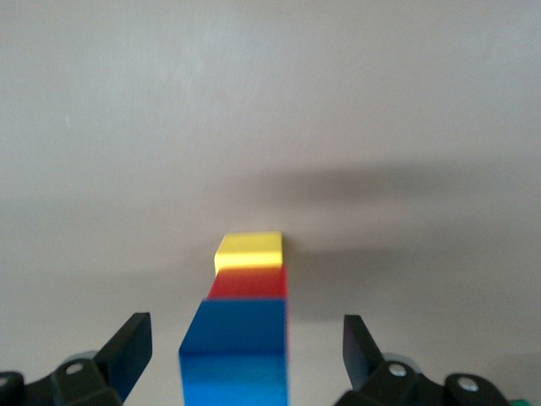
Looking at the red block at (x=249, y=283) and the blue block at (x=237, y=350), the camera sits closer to the blue block.
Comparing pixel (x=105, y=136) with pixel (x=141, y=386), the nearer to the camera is pixel (x=105, y=136).
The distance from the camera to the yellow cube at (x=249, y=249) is 250 mm.
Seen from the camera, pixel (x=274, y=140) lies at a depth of 267 mm.
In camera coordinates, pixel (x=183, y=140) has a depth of 269 mm.
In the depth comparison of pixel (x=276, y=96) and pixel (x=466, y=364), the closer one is pixel (x=276, y=96).
